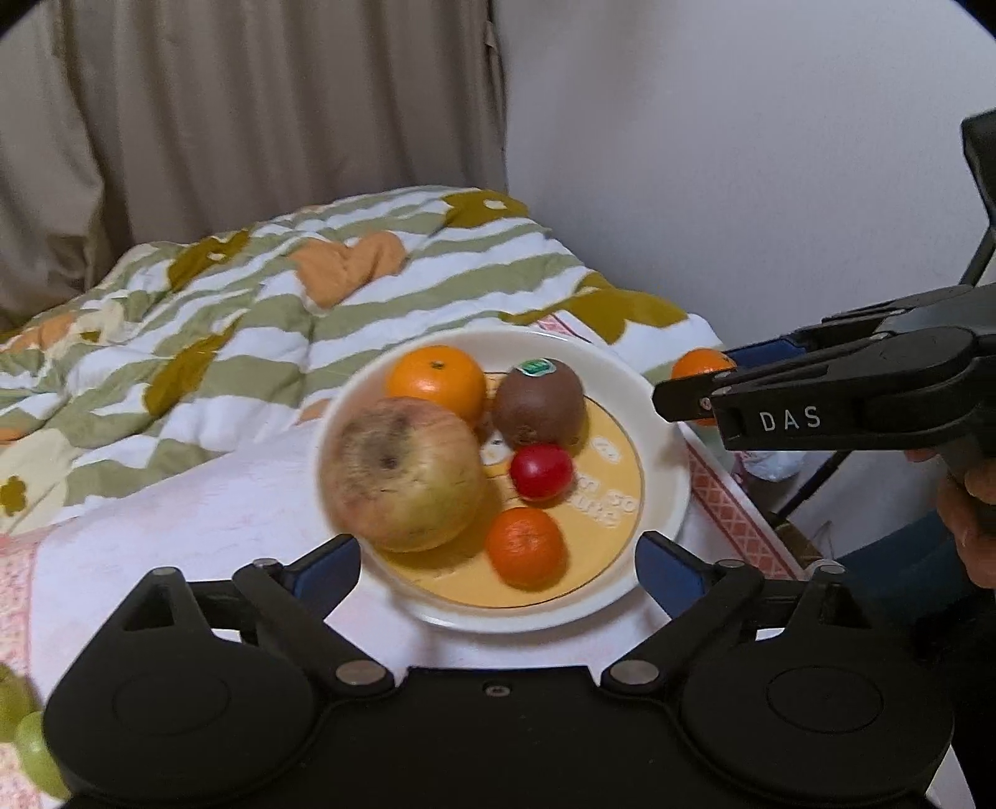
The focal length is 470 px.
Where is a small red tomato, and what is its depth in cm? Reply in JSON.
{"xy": [541, 470], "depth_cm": 23.2}
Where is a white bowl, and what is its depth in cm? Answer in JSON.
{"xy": [610, 380], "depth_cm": 28.2}
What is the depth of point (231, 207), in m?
1.038
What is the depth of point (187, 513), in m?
0.240
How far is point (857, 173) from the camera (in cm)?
38.2
